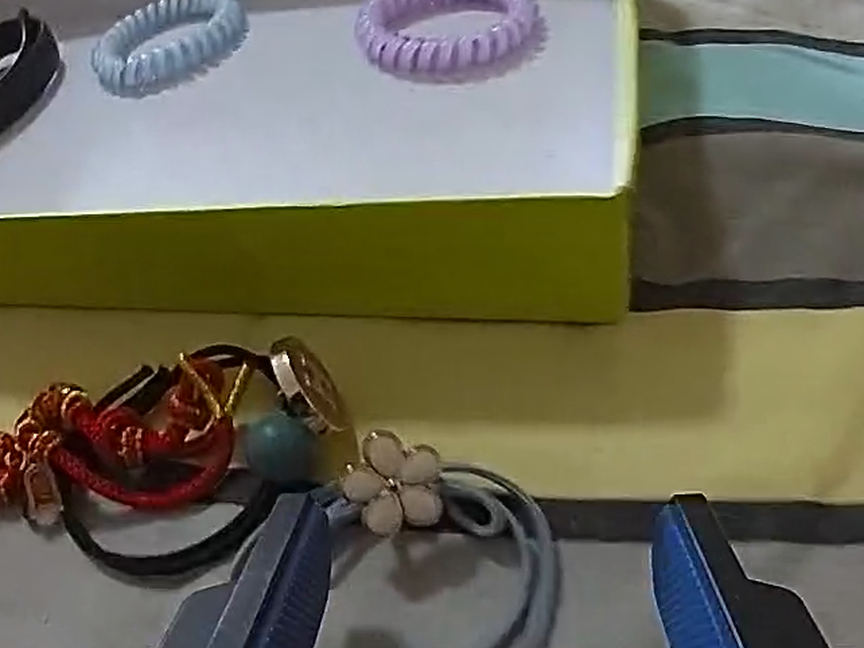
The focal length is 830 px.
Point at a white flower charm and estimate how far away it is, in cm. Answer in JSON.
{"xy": [397, 484], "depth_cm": 13.5}
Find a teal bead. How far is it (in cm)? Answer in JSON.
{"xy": [277, 441], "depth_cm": 14.3}
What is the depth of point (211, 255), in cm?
15.8
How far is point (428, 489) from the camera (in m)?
0.136
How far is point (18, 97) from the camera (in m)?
0.238
